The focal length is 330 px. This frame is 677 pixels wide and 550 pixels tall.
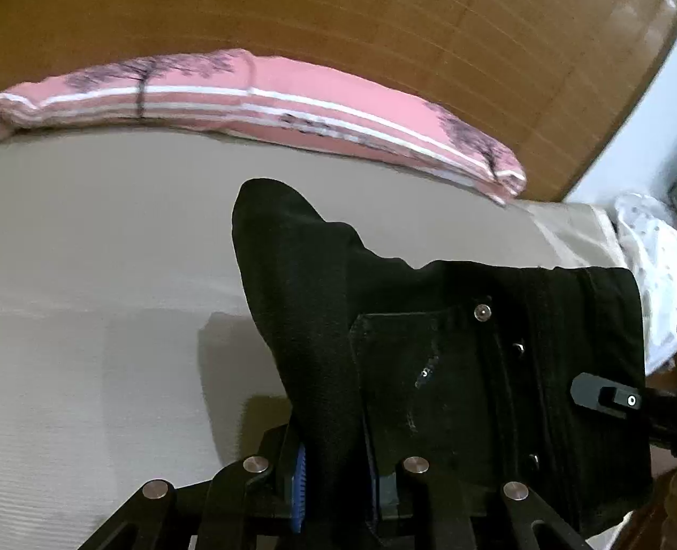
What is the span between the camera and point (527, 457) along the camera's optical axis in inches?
5.12

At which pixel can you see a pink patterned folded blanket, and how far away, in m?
(247,98), 0.367 m

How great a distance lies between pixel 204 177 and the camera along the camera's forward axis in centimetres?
33.3

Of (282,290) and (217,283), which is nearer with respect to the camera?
(282,290)

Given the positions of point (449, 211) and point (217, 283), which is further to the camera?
point (449, 211)

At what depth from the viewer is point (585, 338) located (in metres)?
0.157

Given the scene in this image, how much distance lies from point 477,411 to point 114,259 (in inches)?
11.00

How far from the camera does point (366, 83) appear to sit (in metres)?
0.462

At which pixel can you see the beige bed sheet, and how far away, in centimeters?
[54, 296], 18.5 centimeters

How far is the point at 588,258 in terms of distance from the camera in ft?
2.491

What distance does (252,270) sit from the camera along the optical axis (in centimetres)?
13.9

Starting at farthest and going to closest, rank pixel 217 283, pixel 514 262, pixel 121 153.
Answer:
pixel 514 262
pixel 121 153
pixel 217 283

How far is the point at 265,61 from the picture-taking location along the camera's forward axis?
38.1 cm

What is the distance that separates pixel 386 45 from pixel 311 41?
0.444ft

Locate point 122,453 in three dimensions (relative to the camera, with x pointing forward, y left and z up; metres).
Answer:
(0.143, 0.130, -0.102)

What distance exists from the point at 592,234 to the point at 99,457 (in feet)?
3.786

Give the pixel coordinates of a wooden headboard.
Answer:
(333, 17)

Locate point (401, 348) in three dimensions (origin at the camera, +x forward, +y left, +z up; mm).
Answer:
(149, -30, -34)

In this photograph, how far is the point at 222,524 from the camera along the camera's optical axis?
0.166 feet

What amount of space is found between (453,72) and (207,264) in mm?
601
